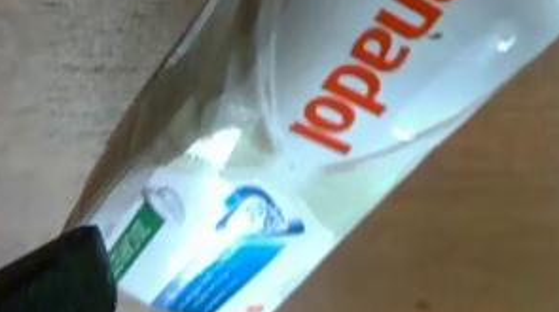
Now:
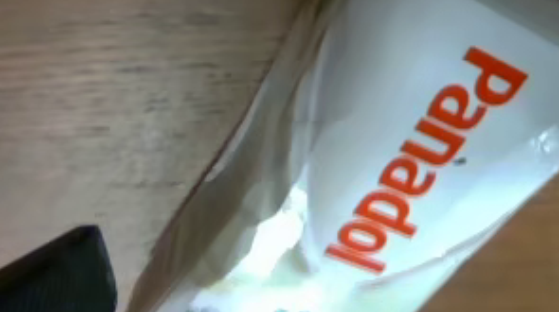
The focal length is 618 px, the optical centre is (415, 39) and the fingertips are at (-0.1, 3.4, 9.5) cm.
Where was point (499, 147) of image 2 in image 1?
[477, 24]
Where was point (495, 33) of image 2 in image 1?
out of view
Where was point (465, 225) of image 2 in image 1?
[436, 108]
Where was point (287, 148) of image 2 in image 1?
[254, 14]
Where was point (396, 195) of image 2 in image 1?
[367, 70]
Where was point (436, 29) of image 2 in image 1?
out of view
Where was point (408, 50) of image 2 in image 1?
out of view
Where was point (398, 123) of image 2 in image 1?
out of view
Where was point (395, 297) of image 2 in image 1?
[359, 182]
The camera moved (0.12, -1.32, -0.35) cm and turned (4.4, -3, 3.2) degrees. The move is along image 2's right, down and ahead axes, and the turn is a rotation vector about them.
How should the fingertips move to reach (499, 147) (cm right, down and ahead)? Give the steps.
Match in image 1: (477, 24)
Lens distortion: small
Without the rotation = (477, 24) rotated by (-4.4, 3, -3.2) degrees = (510, 67)
Disparity in y = 67 - 147 = -80 px
Pixels from centre = 67 - 39 = 28 px
Depth = (focal length * move down - pixels from centre * move ahead) / disparity = (618 * (-1.32) - 28 * (-0.35)) / (-80) = (-815.76 - (-9.8)) / (-80) = -805.96 / (-80) = 10.1 cm
Right of the camera = (x - centre x) * depth / focal length = (499 - 415) * 10.1 / 618 = 1.4 cm
Down from the camera = (y - centre y) * depth / focal length = (147 - 39) * 10.1 / 618 = 1.8 cm
From the fingertips = (right, down, depth) - fingertips = (1.4, 1.8, 10.1) - (-0.1, 3.4, 9.5) = (1.5, -1.6, 0.6) cm
If I closed now, would that point be between the fingertips? maybe
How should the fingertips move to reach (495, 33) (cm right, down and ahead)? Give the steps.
Match in image 1: out of view, so can't triangulate
Estimated depth ~ 9.1 cm
Right of the camera = (x - centre x) * depth / focal length = (495 - 415) * 9.1 / 618 = 1.2 cm
Down from the camera = (y - centre y) * depth / focal length = (33 - 39) * 9.1 / 618 = -0.1 cm
From the fingertips = (right, down, depth) - fingertips = (1.2, -0.1, 9.1) - (-0.1, 3.4, 9.5) = (1.3, -3.5, -0.4) cm
If I closed now, would that point be between the fingertips? no
